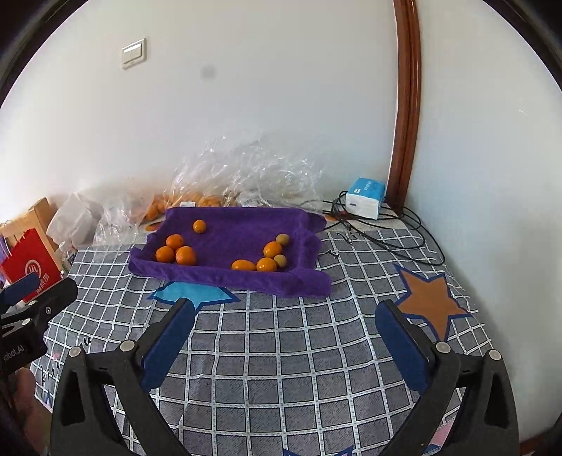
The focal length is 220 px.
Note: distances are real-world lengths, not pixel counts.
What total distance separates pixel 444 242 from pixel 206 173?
67.5cm

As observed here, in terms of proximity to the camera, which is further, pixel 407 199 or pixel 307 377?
pixel 407 199

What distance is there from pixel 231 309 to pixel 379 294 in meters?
0.24

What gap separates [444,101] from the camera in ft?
1.15

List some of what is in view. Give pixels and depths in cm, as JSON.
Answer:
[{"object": "blue-and-white box", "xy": [363, 198], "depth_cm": 50.8}]

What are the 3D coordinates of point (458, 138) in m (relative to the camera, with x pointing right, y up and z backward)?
(0.407, 0.238, -0.344)

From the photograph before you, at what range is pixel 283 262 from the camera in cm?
38.2

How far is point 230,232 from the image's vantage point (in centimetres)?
48.1

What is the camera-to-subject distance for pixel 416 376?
0.195 ft

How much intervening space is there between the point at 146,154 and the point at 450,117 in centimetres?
85.7

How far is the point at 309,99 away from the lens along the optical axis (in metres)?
0.50

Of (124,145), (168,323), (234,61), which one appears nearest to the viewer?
(168,323)

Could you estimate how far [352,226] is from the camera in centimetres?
49.1

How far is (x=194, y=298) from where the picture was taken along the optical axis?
33.8cm

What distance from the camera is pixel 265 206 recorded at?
53.1 cm

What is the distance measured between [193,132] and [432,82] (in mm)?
688

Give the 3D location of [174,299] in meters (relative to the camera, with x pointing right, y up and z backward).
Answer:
(-0.195, -0.106, -0.335)

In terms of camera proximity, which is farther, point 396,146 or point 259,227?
point 396,146
